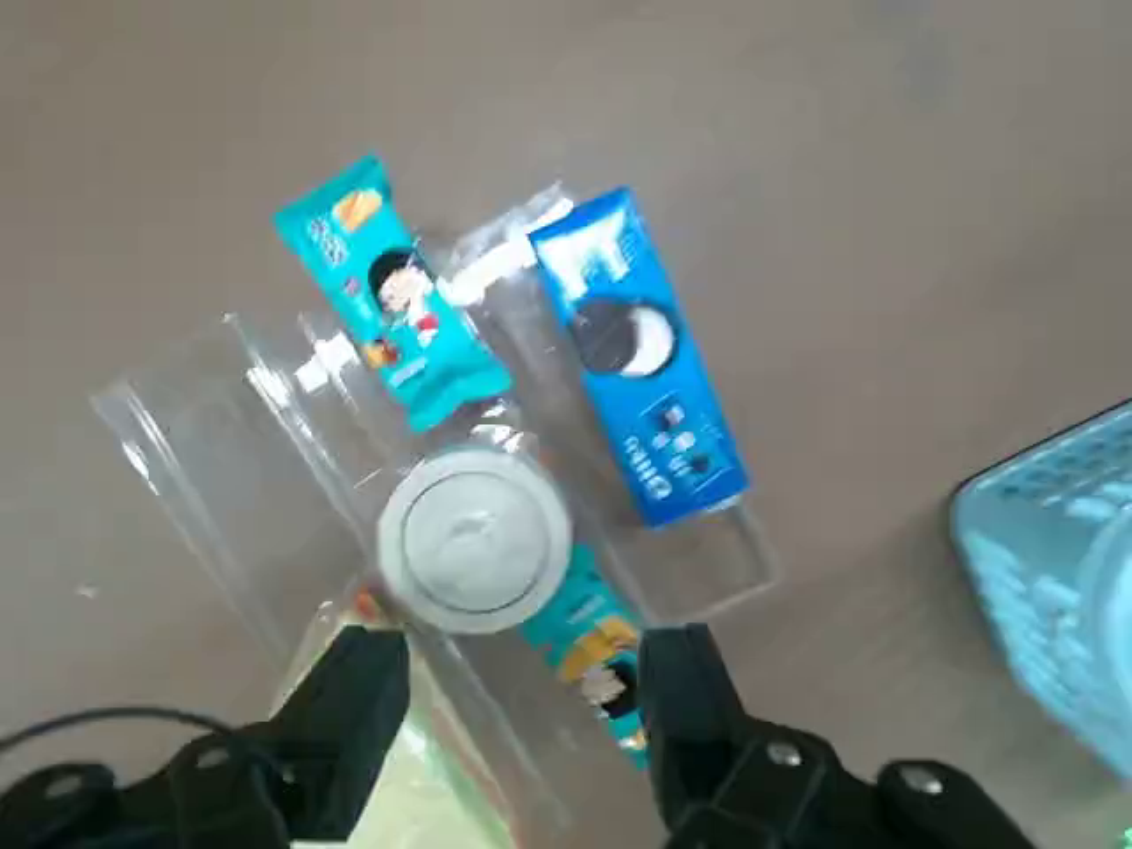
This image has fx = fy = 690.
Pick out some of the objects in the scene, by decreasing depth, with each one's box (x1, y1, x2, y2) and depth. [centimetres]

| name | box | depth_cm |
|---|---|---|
| clear plastic tray | [430, 184, 780, 623] | 46.5 |
| clear plastic tray | [96, 315, 646, 833] | 44.2 |
| light blue plastic basket | [952, 403, 1132, 778] | 35.8 |
| blue cookie packet | [529, 187, 750, 527] | 35.6 |
| teal snack packet | [274, 156, 511, 432] | 30.9 |
| white round lid | [377, 447, 573, 633] | 27.9 |

